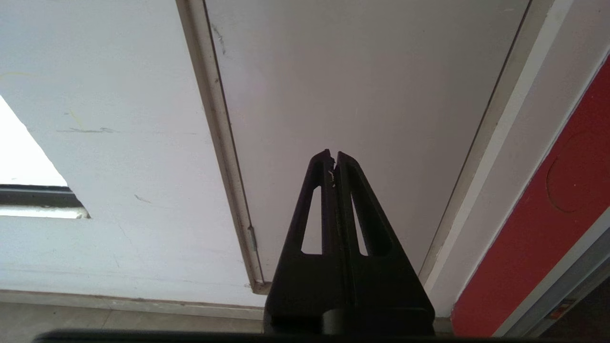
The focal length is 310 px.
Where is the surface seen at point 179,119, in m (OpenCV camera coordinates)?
(-0.252, -0.111, 0.617)

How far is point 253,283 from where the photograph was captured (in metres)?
1.039

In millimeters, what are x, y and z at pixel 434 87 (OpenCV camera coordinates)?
(235, -160, 563)

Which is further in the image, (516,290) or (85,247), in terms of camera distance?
(85,247)

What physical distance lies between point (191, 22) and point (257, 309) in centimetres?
95.3

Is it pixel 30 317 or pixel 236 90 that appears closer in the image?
pixel 236 90

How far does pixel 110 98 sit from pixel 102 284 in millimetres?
819

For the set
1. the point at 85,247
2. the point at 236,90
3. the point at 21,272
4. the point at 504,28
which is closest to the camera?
the point at 504,28

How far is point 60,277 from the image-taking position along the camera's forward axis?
1.100 m

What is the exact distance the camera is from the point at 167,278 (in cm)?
103.4

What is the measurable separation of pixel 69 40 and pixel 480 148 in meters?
0.796

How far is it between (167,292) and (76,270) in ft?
1.014

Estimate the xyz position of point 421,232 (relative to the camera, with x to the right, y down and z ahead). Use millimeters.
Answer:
(308, 153, 824)

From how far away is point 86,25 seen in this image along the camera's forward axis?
512 millimetres

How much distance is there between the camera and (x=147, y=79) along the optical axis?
567 millimetres

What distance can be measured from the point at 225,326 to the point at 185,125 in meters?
0.833

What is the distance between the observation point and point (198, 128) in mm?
629

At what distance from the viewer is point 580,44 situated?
46.7 centimetres

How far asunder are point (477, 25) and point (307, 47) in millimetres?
276

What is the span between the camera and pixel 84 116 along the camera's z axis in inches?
24.80

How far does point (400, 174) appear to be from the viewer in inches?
27.56

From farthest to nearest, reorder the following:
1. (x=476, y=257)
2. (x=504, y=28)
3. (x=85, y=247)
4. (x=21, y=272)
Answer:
(x=21, y=272) → (x=85, y=247) → (x=476, y=257) → (x=504, y=28)
